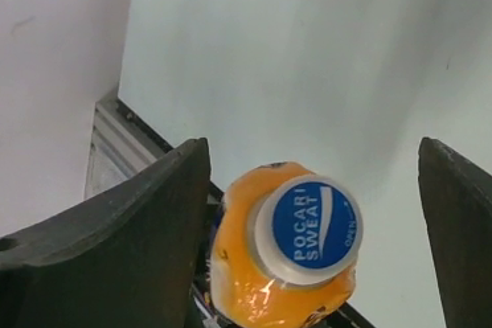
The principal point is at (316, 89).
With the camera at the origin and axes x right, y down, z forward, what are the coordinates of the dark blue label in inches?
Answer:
(0.0, 1.6, 6.4)
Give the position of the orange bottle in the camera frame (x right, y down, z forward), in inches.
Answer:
(-0.3, 1.8, 6.3)
